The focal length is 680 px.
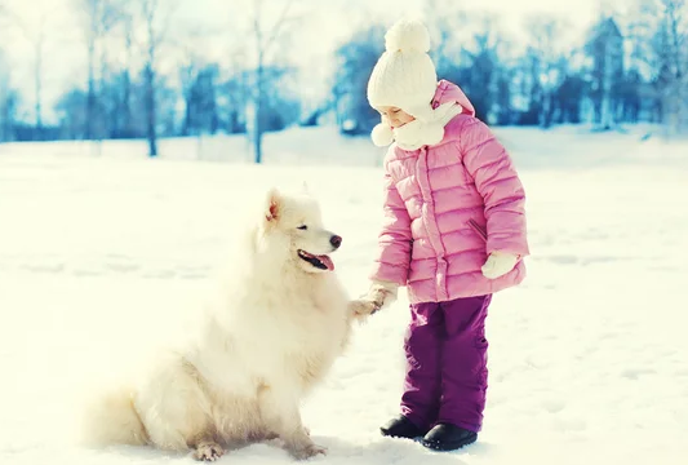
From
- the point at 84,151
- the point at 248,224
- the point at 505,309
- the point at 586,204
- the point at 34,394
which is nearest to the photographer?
the point at 248,224

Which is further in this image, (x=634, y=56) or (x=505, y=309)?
(x=634, y=56)

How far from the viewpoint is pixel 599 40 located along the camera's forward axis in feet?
122

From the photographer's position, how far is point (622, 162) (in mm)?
26264

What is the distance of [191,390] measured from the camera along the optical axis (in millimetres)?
2918

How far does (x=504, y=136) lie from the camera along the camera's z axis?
35.7m

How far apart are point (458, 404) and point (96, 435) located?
5.30 feet

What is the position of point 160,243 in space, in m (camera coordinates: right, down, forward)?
(-2.42, 0.15, 9.06)

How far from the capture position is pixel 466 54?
38325 millimetres

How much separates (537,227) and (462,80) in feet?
91.7

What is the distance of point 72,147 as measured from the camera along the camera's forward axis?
114 ft

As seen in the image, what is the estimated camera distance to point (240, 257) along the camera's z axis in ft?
9.42

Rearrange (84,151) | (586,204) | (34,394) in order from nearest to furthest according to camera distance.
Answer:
(34,394) → (586,204) → (84,151)

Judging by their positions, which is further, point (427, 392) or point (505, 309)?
point (505, 309)

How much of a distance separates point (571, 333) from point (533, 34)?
4021 cm

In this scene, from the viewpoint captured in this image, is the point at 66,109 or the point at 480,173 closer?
the point at 480,173

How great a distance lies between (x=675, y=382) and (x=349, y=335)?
2.32 meters

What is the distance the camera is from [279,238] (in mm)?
2822

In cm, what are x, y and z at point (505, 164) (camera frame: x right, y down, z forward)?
(70, -29, 296)

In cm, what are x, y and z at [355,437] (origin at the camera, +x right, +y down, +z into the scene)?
(6, 99, 329)

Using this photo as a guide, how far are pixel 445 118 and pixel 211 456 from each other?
1768 mm

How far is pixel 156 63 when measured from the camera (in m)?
29.4

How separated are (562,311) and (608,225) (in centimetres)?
545
